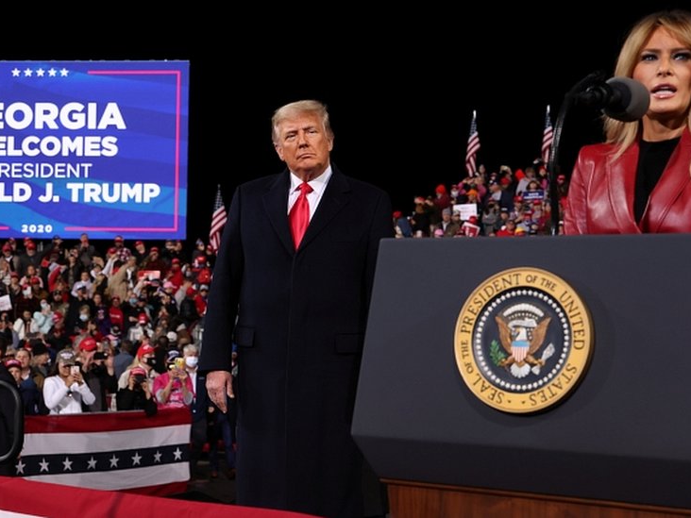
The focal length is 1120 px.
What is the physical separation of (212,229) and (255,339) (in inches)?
750

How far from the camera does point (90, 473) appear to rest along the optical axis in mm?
9181

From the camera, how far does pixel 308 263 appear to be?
310cm

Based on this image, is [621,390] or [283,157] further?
[283,157]

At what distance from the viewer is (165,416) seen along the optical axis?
1017cm

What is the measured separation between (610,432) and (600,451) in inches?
1.1

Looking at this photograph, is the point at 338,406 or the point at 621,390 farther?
the point at 338,406

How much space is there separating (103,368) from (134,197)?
8.23 m

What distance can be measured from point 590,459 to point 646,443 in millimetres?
77

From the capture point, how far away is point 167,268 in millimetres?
19221

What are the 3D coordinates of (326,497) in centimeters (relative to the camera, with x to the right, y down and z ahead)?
(-5, 64, 300)

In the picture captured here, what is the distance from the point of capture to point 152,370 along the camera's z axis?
1256 cm

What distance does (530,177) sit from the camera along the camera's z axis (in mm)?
19735

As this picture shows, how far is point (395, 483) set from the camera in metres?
1.71

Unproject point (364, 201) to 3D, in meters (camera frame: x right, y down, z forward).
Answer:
(0.06, -0.17, 3.26)

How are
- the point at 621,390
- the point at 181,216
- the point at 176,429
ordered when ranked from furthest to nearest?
1. the point at 181,216
2. the point at 176,429
3. the point at 621,390

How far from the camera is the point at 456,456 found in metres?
1.60

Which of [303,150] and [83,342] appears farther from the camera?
[83,342]

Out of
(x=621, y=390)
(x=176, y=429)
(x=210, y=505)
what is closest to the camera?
(x=621, y=390)

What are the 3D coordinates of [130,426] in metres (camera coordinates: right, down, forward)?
(-1.87, 1.45, 9.72)

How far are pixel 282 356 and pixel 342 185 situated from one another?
1.76 feet

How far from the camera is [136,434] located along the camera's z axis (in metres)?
9.72

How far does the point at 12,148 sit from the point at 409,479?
65.2 ft
